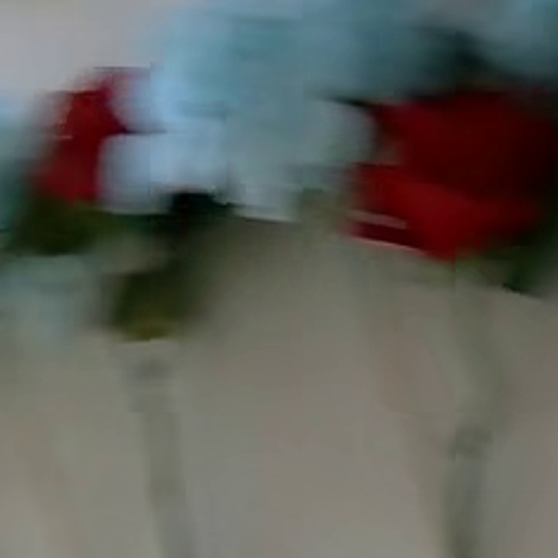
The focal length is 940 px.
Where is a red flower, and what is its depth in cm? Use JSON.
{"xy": [470, 170], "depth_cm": 33.2}
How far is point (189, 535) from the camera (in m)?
0.492
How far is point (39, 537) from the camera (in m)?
0.558
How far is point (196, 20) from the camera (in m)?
0.352
